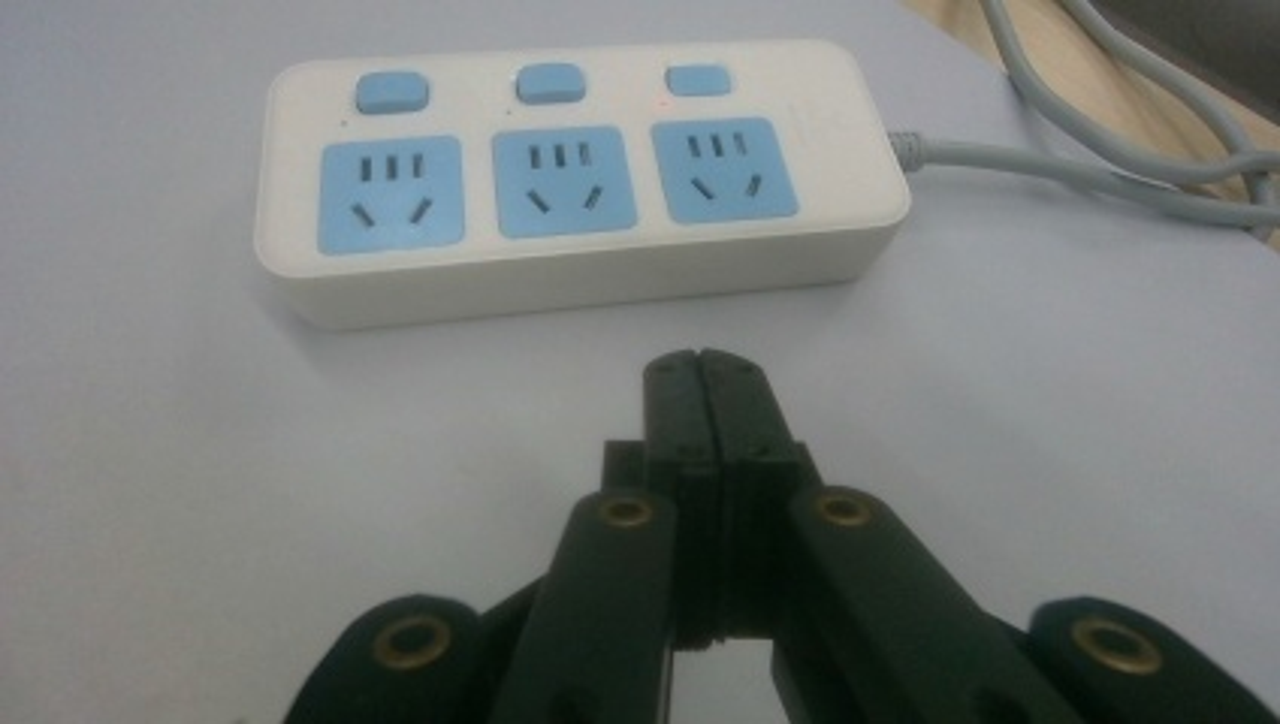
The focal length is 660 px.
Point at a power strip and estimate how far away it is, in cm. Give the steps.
Pixel: (584, 173)
Edge pixels: (260, 199), (893, 159)
Apparent size = sqrt((893 - 260)**2 + (199 - 159)**2) = 634 px
True size ~ 16.4 cm
Depth = focal length * true size / apparent size = 660 * 16.4 / 634 = 17.1 cm
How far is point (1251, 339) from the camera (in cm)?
20.5
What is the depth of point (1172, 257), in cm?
21.6
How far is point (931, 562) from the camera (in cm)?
6.3
